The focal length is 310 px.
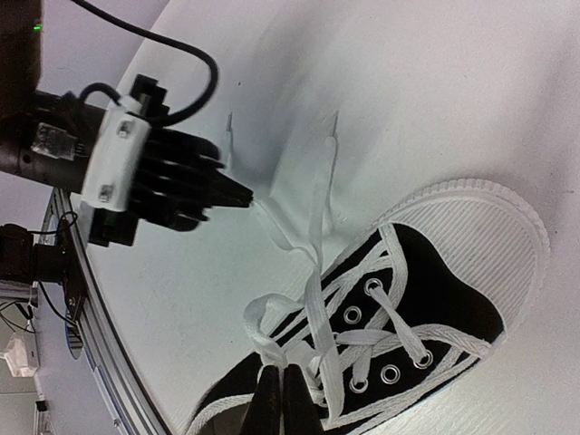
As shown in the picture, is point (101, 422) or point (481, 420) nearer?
point (481, 420)

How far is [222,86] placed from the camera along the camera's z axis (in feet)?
0.97

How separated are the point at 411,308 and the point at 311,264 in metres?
0.09

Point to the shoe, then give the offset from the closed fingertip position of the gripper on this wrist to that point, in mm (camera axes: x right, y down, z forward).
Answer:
(453, 299), offset (70, -17, 22)

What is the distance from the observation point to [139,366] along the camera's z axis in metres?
0.31

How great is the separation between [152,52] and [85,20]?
0.15 metres

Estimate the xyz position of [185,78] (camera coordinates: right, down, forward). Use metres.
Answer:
(-0.120, -0.170, 0.343)

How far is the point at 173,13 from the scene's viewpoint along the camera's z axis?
0.42 metres

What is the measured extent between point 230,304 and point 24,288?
66.3 centimetres

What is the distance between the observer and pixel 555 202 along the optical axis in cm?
12.5

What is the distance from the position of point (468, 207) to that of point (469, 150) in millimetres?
59

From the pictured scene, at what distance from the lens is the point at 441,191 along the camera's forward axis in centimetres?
13.2

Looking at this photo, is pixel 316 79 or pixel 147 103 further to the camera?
pixel 316 79

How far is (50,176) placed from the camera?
15.1cm

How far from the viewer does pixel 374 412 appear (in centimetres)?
11.3

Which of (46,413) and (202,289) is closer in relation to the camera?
(202,289)

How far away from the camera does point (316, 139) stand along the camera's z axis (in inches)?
8.70

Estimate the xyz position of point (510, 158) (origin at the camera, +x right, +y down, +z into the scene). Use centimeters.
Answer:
(12.9, -3.4, 14.3)
